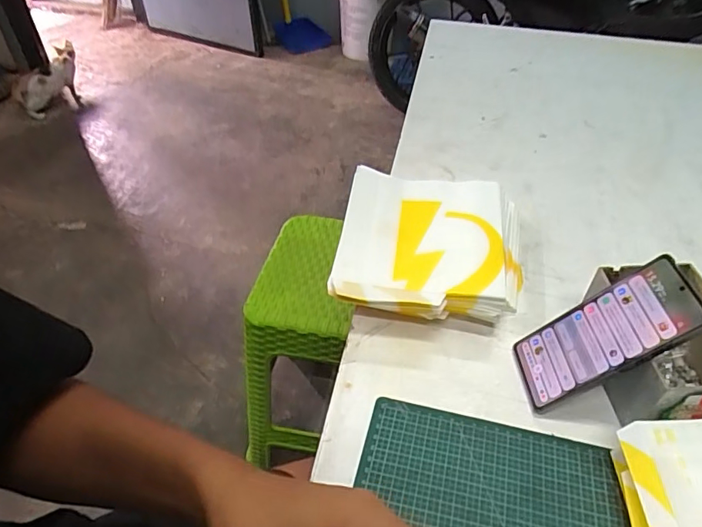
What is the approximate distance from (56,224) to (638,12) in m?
2.383

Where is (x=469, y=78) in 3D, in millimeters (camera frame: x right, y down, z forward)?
(236, -368, 971)

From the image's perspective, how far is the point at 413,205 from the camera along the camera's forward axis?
57.1 centimetres

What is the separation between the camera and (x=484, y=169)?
711mm

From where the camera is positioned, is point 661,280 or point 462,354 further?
point 462,354

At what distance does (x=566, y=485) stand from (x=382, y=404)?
16.3 cm

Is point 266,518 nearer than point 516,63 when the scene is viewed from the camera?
Yes

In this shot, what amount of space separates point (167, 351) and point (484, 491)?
115.0 centimetres

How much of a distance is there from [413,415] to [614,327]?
19.1cm

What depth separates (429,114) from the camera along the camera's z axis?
87.5 centimetres

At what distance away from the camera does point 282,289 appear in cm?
84.9

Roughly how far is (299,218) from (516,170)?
432mm

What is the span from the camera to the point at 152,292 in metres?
1.566

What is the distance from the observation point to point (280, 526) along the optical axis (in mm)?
238

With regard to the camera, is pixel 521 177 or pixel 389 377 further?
pixel 521 177

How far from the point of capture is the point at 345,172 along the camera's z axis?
6.334 feet

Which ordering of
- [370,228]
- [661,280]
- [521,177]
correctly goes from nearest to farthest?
[661,280], [370,228], [521,177]

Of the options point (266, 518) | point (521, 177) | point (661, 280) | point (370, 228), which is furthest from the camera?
point (521, 177)

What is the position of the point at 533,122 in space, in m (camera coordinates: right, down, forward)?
(0.302, -0.233, 0.799)

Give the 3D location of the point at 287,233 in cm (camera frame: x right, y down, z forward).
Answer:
(-11.9, -5.8, 94.5)

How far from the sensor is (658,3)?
186.5 centimetres

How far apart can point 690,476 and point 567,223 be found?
0.371 meters

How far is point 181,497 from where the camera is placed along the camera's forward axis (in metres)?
0.287
